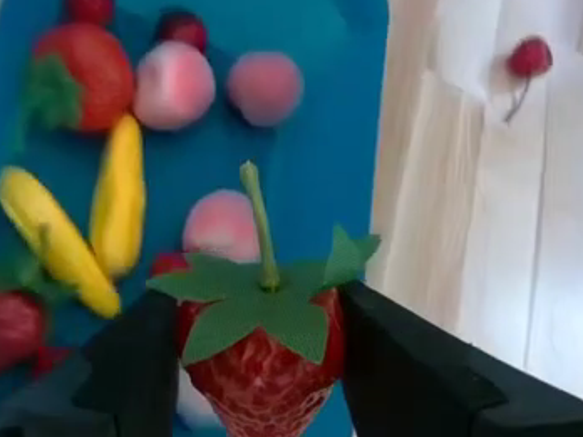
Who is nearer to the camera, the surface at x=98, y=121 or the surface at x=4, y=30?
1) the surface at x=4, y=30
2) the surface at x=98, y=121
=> 1
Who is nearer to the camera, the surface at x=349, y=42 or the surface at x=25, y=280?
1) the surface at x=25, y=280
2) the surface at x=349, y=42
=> 1
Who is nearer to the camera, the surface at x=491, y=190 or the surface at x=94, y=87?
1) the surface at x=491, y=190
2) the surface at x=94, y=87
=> 2
